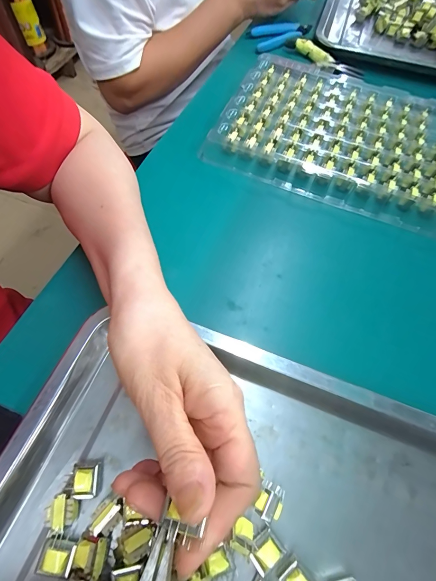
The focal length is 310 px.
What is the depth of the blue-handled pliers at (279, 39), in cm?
48.3
